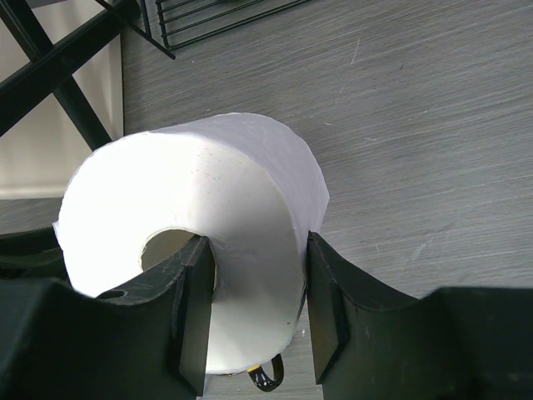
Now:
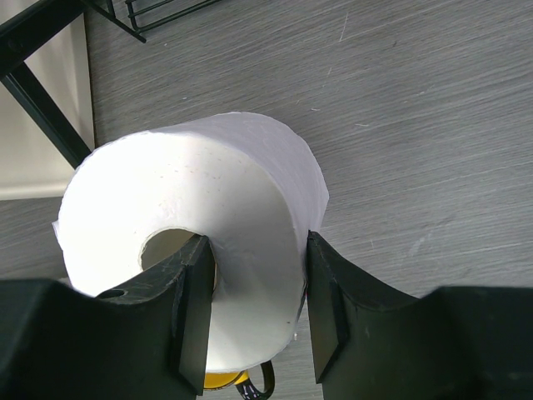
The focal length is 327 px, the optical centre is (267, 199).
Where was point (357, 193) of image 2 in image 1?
[364, 201]
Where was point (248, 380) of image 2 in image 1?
[260, 368]
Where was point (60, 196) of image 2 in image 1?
hidden
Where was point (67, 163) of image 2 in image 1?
hidden
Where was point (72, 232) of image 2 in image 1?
moved
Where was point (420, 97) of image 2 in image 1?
[424, 115]
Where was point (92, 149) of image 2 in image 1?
hidden
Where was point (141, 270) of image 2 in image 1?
moved
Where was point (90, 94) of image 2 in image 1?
[122, 104]
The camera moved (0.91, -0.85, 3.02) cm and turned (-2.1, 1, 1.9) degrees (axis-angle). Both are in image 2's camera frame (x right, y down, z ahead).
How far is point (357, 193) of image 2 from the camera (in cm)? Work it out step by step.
Same point in image 1: (364, 201)
Lens distortion: small
Corrected for the turn = (364, 201) rotated by (2.1, -1, -1.9) degrees = (358, 186)
Disparity in y = 186 - 193 = -7 px, too small to triangulate
Depth by eye ≈ 31.6 cm
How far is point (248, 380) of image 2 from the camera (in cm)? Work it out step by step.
Same point in image 1: (260, 368)
Lens distortion: small
Corrected for the turn = (260, 368) rotated by (2.1, -1, -1.9) degrees = (260, 353)
Disparity in y = 353 - 380 = -27 px
Pixels from centre = 353 - 199 = 154 px
Depth = (focal length * move down - pixels from centre * move ahead) / disparity = (327 * (-0.85) - 154 * 3.02) / (-27) = (-277.95 - 465.08) / (-27) = -743.03 / (-27) = 27.5 cm
